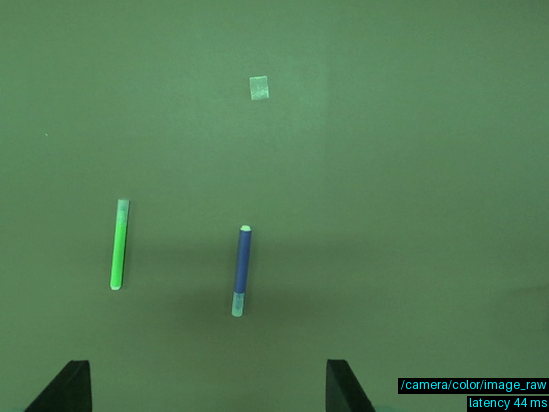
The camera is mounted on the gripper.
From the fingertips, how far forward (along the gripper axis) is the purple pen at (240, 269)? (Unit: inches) about 15.8 in
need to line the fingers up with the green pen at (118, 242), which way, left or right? left
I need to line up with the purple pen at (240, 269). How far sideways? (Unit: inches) 0.7 in to the right
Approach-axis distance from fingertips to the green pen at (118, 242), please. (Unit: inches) about 16.1 in
